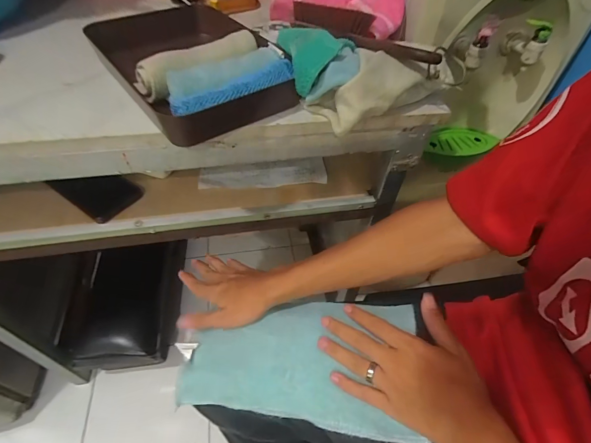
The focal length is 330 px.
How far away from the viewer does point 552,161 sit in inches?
9.43

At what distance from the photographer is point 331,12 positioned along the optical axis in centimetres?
46.2

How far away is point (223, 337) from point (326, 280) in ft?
0.49

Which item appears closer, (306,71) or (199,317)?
(306,71)

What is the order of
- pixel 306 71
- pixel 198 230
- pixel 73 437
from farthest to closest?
pixel 73 437 → pixel 198 230 → pixel 306 71

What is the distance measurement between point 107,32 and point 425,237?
0.48 meters

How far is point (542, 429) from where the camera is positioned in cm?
24.8

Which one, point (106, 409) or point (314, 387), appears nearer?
point (314, 387)

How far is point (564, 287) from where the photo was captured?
0.882 feet

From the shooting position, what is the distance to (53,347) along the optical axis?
0.74 meters

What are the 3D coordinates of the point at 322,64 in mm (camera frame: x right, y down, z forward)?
(28, -164, 344)

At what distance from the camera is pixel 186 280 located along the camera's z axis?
462 mm

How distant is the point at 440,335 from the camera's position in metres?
0.32

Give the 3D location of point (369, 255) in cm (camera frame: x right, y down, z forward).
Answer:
(8.1, 3.7, 35.8)

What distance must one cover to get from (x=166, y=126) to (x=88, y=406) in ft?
2.94

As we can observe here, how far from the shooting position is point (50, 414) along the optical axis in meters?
0.83

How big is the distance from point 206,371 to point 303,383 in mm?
118

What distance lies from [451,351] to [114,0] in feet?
2.56

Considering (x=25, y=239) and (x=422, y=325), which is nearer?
(x=422, y=325)

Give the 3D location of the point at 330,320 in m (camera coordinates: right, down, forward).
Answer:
(0.039, 0.112, 0.371)

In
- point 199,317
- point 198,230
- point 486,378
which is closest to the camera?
point 486,378

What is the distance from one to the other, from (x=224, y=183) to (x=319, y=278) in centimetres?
24.8

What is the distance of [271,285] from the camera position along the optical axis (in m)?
0.38
